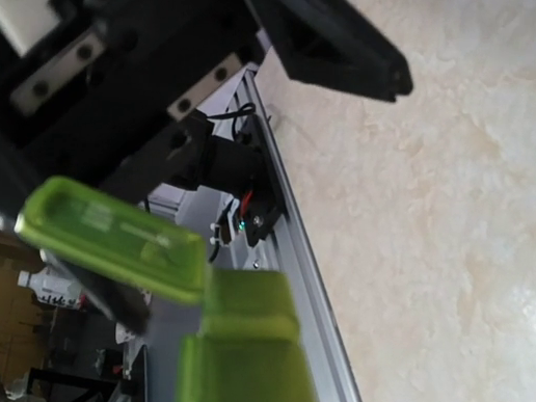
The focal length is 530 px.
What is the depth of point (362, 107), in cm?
46.7
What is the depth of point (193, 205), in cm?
84.1
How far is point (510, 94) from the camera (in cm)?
30.8
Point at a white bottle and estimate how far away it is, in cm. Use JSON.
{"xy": [54, 290], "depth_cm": 98.5}
